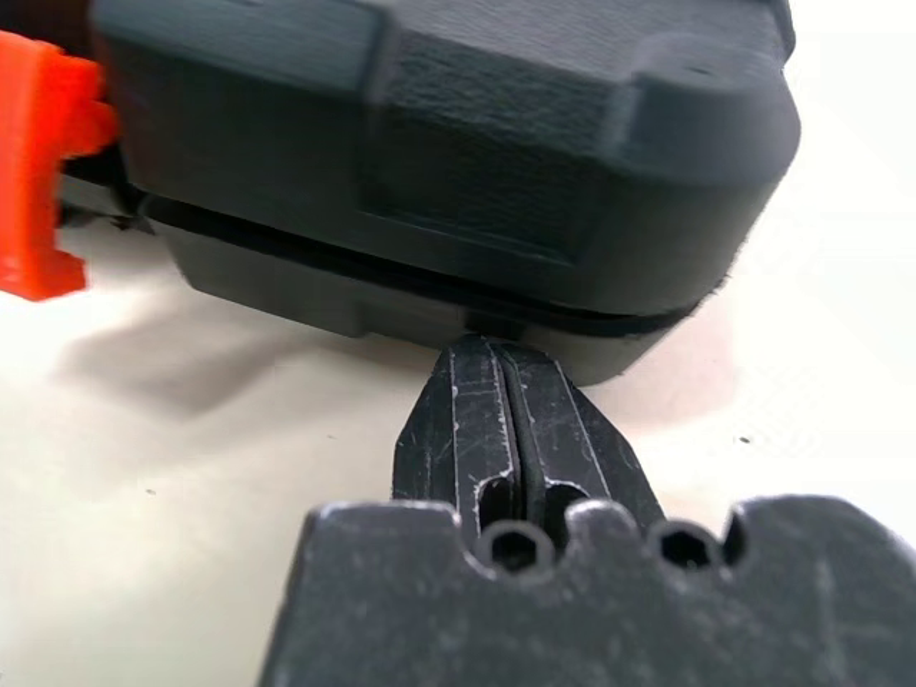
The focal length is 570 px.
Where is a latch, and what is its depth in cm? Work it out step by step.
Position in the image: (46, 165)
Endpoints: (59, 47), (59, 296)
Size in the image = 296 - 47 = 249 px
Real size ≈ 3.2 cm
Distance from the camera = focal length · real size / size in the image = 570 · 3.2 / 249 = 7.3 cm
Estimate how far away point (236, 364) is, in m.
0.109
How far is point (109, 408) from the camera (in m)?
0.101
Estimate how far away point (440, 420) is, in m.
0.070
